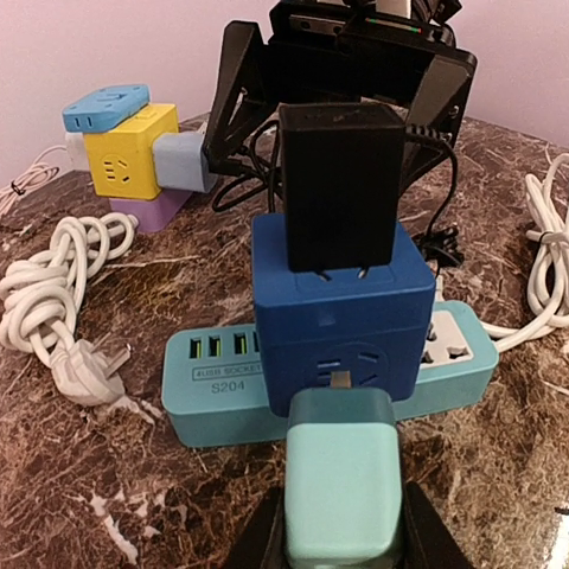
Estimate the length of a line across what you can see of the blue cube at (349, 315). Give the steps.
Physical span ≈ 5.7 cm
Endpoints: (256, 315), (429, 315)
Apparent span = 429 - 256 = 173 px
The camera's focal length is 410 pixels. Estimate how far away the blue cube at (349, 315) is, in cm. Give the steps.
Distance = focal length × physical span / apparent span = 410 × 5.7 / 173 = 13.5 cm
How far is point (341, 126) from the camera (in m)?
0.10
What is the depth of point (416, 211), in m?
0.35
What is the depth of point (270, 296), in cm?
12.2
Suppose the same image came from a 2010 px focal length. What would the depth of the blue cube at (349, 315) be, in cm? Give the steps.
Distance = focal length × physical span / apparent span = 2010 × 5.7 / 173 = 66.2 cm
